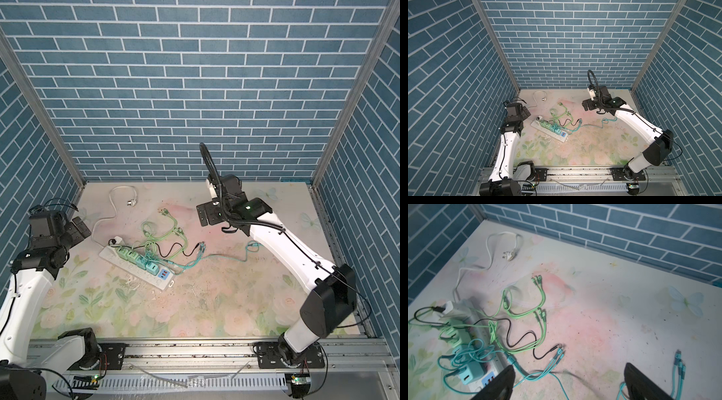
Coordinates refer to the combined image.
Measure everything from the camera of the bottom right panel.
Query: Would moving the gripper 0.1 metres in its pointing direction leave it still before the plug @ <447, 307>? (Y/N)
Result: Y
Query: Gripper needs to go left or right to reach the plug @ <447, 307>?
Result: Left, no doubt.
